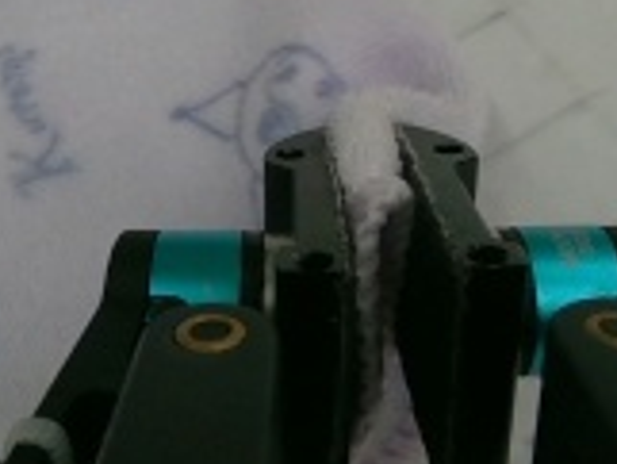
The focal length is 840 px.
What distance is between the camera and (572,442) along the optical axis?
2.69 inches

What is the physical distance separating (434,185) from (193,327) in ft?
0.10

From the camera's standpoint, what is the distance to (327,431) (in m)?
0.08

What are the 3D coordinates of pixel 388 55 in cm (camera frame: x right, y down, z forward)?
(1.1, -2.4, 11.2)

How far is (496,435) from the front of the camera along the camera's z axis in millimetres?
82

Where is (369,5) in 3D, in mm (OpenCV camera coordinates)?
(8, -32, 115)

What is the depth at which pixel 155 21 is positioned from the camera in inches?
5.29

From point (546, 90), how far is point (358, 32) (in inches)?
1.25

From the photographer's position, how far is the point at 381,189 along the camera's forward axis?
0.298 feet

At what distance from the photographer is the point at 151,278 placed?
8.4 cm

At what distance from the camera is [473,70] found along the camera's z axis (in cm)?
12.3

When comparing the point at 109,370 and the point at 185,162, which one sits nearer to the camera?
the point at 109,370

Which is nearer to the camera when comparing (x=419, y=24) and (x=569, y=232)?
(x=569, y=232)

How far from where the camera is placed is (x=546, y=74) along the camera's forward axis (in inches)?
4.97

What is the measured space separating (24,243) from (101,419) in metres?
0.06

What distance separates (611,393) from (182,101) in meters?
0.07

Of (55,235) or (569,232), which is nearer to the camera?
(569,232)

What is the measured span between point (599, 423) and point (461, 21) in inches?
3.23

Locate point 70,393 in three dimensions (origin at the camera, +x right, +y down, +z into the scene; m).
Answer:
(-0.021, 0.014, 0.073)

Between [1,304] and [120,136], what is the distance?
0.03 meters

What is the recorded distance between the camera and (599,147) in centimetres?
12.1
